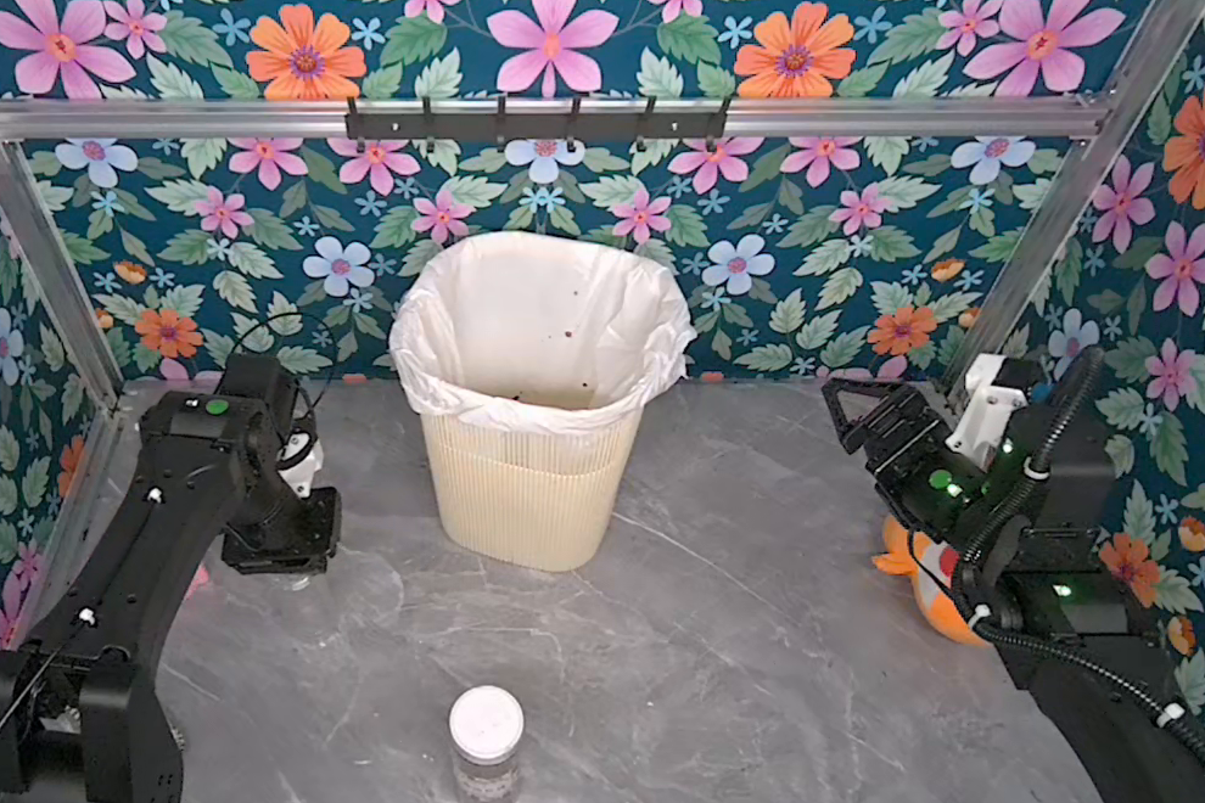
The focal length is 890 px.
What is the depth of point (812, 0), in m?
0.862
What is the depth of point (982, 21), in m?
0.884
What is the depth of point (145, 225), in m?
1.059
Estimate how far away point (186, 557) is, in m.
0.559
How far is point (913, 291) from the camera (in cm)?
114.7
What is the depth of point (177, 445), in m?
0.596
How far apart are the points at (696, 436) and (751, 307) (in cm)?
18.3
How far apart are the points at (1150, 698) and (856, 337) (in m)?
0.785
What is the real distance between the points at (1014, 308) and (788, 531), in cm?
42.0
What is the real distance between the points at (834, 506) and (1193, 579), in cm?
35.3
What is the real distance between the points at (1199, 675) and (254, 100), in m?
1.113
